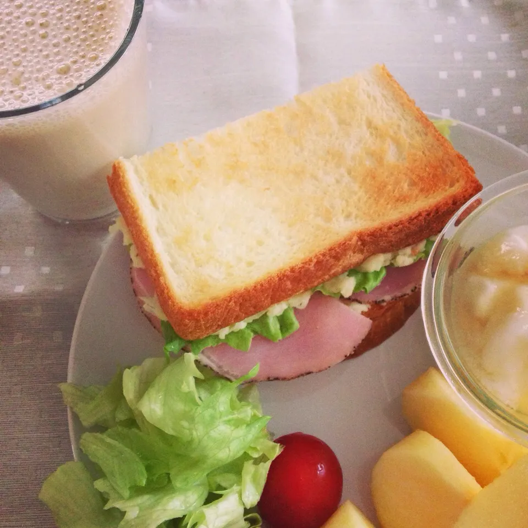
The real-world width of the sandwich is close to 124 millimetres.
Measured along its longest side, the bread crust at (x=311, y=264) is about 117 millimetres.
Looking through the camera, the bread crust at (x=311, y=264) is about 286 millimetres away.
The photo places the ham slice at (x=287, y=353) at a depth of 302 millimetres.
